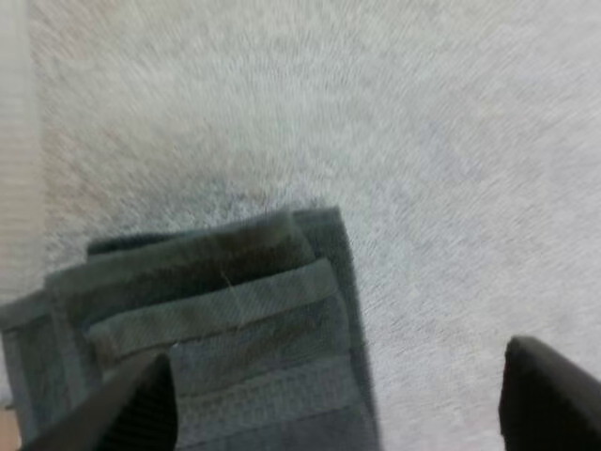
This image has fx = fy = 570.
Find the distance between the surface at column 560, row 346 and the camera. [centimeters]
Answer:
31.9 cm.
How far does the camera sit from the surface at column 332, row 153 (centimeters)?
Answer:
31.4 cm.
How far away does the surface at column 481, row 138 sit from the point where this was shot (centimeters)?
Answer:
31.8 cm.
